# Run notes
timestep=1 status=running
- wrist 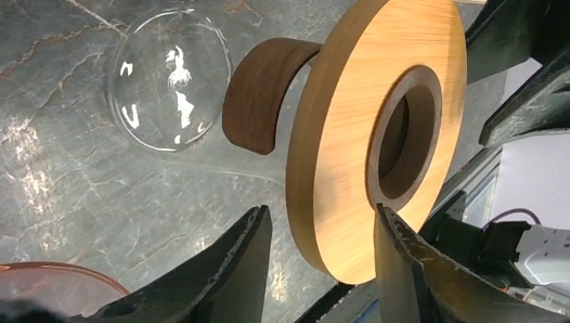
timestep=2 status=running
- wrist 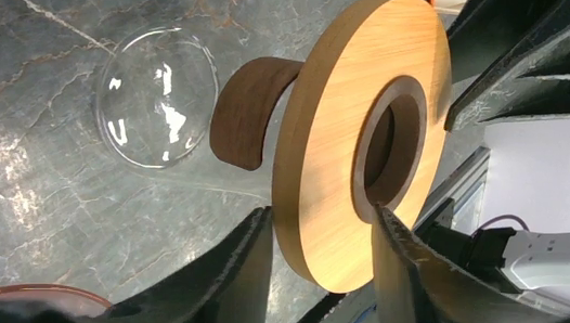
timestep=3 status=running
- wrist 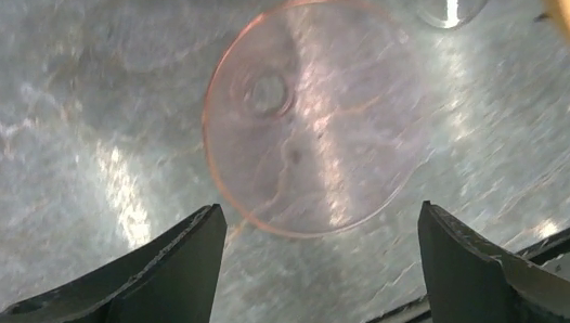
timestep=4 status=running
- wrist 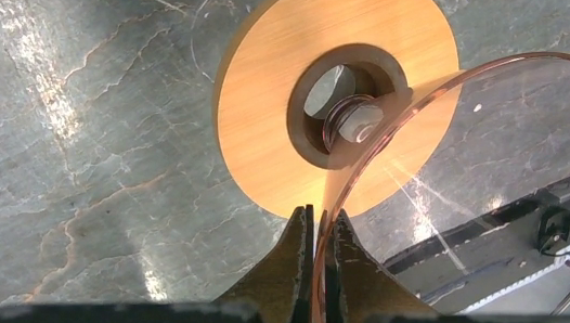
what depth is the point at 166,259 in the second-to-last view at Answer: about 10.0 centimetres
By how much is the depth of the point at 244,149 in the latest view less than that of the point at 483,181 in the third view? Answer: 18.6 centimetres
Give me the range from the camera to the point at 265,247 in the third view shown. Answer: about 33.8 centimetres
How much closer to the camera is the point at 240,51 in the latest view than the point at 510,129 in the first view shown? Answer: 3.0 centimetres
